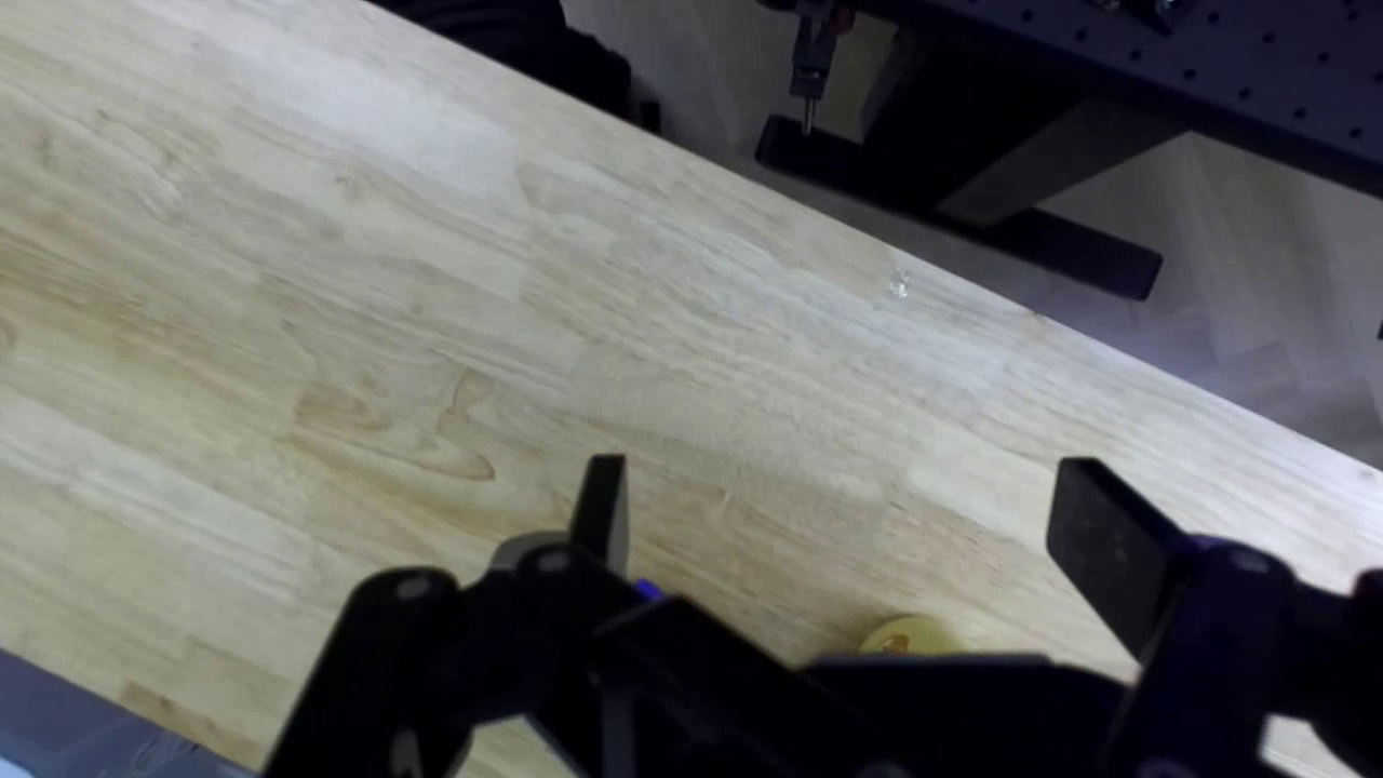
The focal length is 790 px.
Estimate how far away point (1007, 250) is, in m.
1.16
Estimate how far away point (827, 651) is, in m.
0.53
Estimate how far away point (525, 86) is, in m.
0.52
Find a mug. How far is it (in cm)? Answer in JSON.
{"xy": [914, 634], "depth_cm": 49.7}
